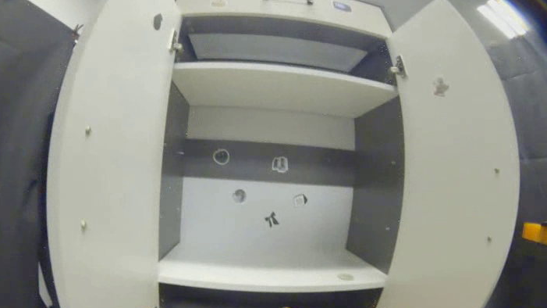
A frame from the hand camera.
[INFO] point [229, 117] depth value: 70.4 cm
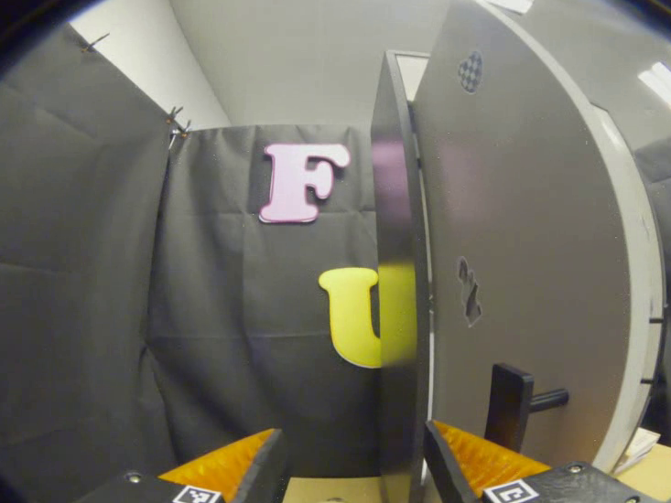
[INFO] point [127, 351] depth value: 56.5 cm
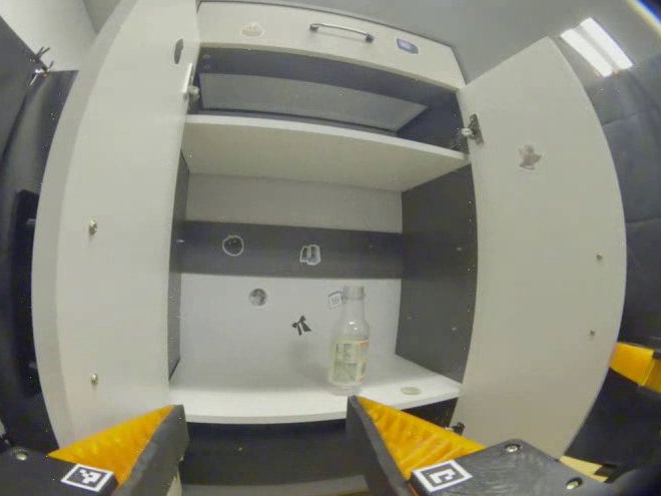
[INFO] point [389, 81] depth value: 53.8 cm
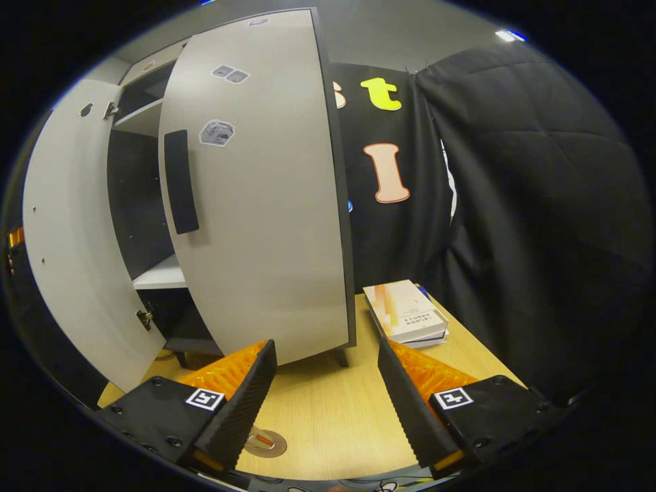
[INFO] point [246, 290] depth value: 34.6 cm
